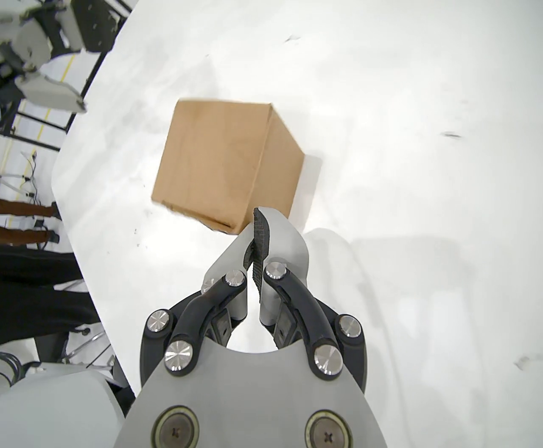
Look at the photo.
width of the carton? Approximately 109 millimetres.
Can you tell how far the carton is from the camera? It's about 130 millimetres away.
